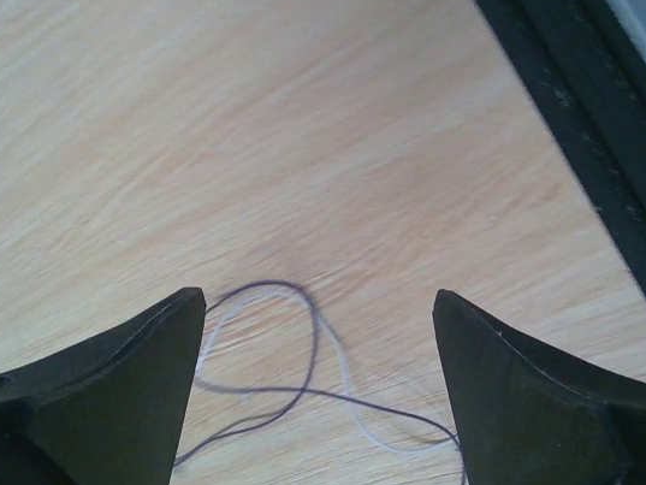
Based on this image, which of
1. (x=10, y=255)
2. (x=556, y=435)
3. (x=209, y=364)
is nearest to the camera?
(x=556, y=435)

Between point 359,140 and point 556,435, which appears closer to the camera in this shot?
point 556,435

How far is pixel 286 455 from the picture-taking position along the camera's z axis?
29.5 centimetres

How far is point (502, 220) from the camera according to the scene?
0.255m

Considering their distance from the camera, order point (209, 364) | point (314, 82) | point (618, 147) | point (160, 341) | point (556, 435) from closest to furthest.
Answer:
point (556, 435) → point (160, 341) → point (618, 147) → point (314, 82) → point (209, 364)

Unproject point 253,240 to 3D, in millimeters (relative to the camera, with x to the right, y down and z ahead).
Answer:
(-44, -2, 303)

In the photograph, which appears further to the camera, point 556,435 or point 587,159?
point 587,159

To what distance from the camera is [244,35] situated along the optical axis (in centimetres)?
30.6

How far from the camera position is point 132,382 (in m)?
0.098

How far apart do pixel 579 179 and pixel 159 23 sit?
28.7cm

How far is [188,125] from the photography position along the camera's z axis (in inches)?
12.56

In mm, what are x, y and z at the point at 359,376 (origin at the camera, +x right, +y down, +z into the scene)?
(21, 79, 280)

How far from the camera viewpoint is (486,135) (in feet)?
0.844

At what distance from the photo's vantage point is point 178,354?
4.91 inches

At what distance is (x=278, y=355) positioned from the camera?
0.974 feet

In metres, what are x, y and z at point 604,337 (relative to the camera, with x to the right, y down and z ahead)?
(0.145, 0.049, 0.238)

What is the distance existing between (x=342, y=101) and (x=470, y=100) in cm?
7.5

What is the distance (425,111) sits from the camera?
268 millimetres

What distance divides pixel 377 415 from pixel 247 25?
25.7cm

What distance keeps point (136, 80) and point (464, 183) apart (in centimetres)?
23.6

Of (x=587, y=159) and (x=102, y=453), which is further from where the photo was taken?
(x=587, y=159)

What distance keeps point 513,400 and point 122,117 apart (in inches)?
12.95

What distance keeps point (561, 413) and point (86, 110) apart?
0.369 m
